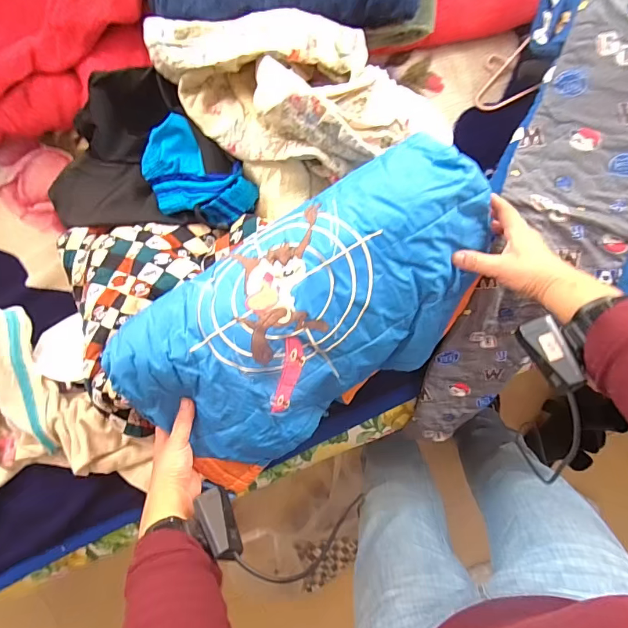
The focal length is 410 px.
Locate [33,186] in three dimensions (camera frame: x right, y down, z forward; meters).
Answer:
(-0.414, -0.189, 0.607)

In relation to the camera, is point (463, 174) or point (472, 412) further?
point (472, 412)

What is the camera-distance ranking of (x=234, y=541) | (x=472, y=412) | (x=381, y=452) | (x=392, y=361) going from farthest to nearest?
(x=381, y=452) → (x=472, y=412) → (x=392, y=361) → (x=234, y=541)

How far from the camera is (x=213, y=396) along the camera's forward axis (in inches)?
18.46

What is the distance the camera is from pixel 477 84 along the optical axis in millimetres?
597

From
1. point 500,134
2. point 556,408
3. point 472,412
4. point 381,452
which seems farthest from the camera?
point 556,408

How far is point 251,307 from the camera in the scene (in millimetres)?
445

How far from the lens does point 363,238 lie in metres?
0.43

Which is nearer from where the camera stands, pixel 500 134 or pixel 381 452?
pixel 500 134

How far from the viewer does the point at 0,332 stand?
559 mm

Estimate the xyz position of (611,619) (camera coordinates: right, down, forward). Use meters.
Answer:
(0.144, 0.148, 0.199)

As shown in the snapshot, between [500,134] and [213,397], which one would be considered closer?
[213,397]

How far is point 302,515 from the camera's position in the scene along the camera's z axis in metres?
1.20

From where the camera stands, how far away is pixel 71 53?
20.68 inches

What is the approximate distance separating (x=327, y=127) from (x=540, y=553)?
0.59 m

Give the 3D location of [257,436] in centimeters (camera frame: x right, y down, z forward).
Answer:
(-6.9, 14.9, 49.8)

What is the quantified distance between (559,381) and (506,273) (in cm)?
12.0

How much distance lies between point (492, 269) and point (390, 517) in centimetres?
48.1

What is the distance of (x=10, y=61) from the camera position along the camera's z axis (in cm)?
50.8

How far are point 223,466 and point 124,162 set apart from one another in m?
0.44

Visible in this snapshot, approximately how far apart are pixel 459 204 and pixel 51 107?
55.5 centimetres

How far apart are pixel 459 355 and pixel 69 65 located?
0.66 meters

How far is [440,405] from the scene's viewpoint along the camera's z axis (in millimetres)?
650
